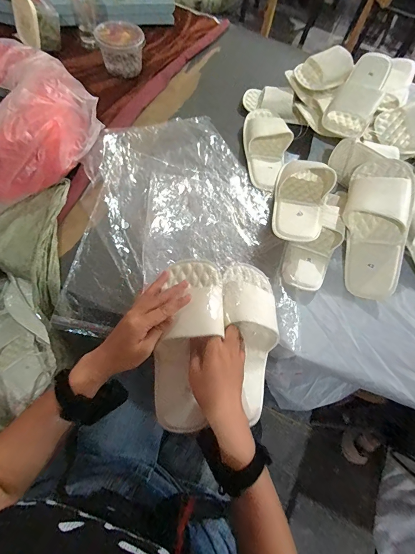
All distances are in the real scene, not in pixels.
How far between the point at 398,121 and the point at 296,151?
0.205 m

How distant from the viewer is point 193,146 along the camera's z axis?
2.124ft

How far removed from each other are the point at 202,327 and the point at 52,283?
0.898 feet

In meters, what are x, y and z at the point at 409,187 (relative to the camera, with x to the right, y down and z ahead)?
(0.362, -0.160, 0.517)

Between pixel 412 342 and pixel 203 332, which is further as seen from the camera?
pixel 412 342

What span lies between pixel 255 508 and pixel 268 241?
0.419 metres

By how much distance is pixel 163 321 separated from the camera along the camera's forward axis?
14.99 inches

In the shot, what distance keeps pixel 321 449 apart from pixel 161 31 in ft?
4.529

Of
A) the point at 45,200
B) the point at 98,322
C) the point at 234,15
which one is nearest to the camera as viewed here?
the point at 98,322

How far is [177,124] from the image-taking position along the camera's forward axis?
664 mm

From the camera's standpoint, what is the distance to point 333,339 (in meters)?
0.498

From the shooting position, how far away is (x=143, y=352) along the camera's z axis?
0.378 meters

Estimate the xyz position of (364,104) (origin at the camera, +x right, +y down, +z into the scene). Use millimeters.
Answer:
(336, -368, 617)

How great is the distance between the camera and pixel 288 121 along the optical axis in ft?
2.336

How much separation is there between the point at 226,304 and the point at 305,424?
78.3 centimetres

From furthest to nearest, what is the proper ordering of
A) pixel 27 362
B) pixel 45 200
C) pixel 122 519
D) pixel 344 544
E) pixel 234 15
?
pixel 234 15
pixel 344 544
pixel 27 362
pixel 45 200
pixel 122 519

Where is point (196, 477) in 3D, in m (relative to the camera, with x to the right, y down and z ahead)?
(-0.018, 0.340, 0.490)

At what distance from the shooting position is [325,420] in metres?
0.966

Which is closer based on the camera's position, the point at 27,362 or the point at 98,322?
the point at 98,322

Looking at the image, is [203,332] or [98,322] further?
[98,322]

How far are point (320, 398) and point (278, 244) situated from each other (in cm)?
32.4

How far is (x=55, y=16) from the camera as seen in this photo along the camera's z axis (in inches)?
26.73

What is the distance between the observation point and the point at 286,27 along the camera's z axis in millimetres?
2164
